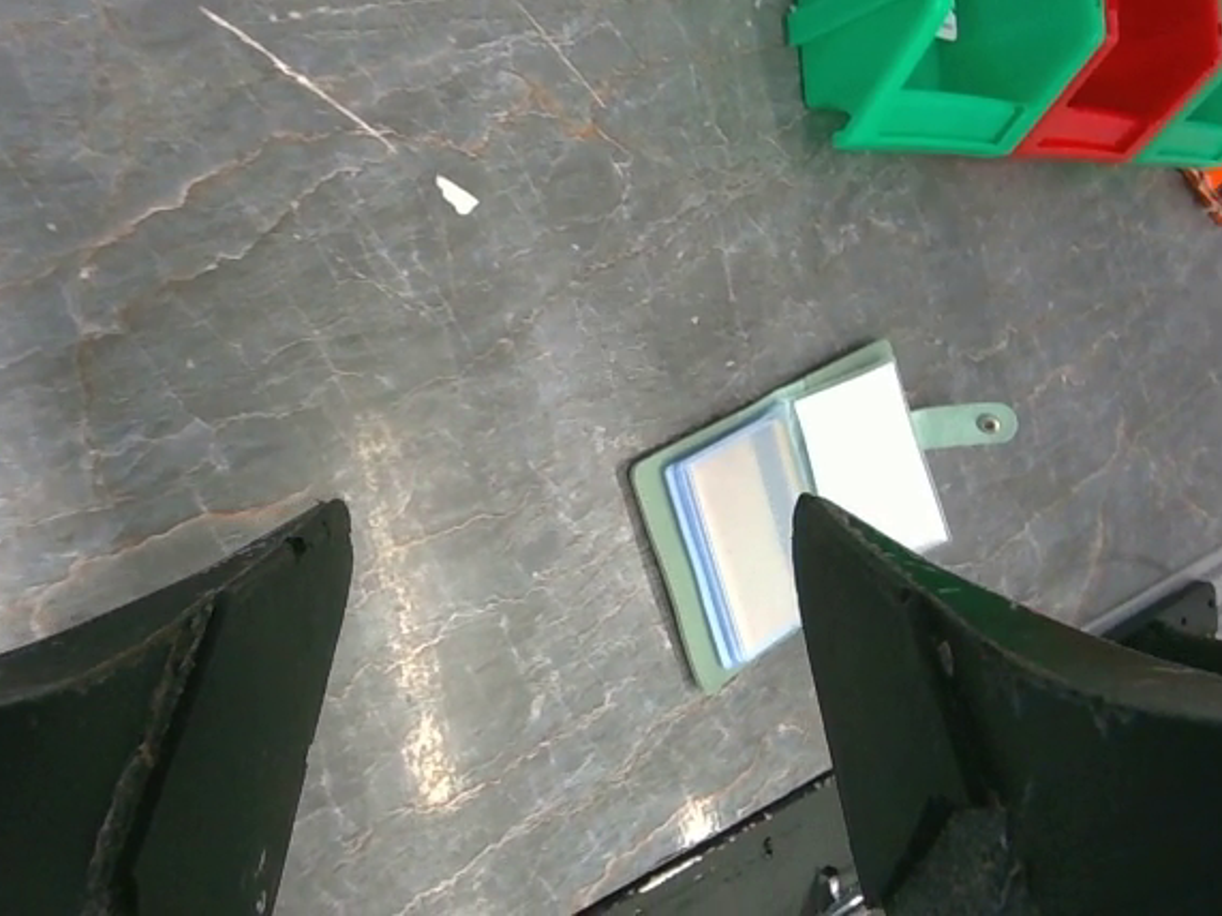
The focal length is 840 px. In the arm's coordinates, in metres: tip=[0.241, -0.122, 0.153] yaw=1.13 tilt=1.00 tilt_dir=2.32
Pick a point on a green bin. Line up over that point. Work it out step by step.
Green bin: pixel (983, 1)
Where the gripper would land: (347, 475)
Offset right in the picture: about 0.298 m
Offset up in the picture: about 0.224 m
Picture right, in the arm's axes = (cos(yaw), sin(yaw)) = (cos(1.13), sin(1.13)) = (0.427, 0.904)
Picture up, in the arm's axes = (-sin(yaw), cos(yaw)) = (-0.904, 0.427)
Move = offset right * picture right + offset up * picture up = 0.298 * (0.427, 0.904) + 0.224 * (-0.904, 0.427) = (-0.075, 0.365) m
Goal = tip + move = (0.241, -0.122) + (-0.075, 0.365) = (0.166, 0.243) m
Distance to move = sqrt((-0.075)^2 + 0.365^2) = 0.373 m
Lined up already (within 0.02 m)? 0.373 >= 0.02, so no
